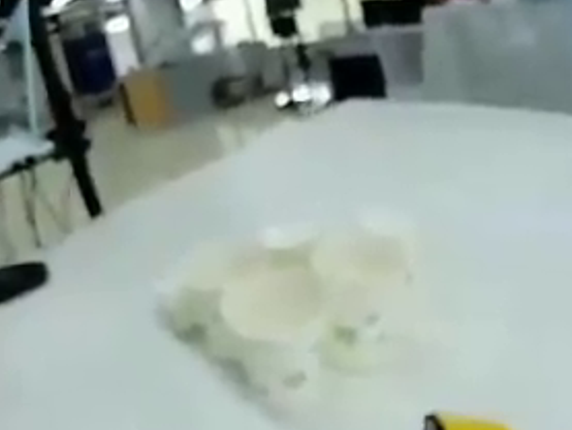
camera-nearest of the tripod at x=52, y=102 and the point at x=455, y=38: the tripod at x=52, y=102
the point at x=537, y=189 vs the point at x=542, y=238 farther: the point at x=537, y=189
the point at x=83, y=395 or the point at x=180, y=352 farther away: the point at x=180, y=352
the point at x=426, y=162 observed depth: 71.9 cm
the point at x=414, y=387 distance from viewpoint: 29.8 cm
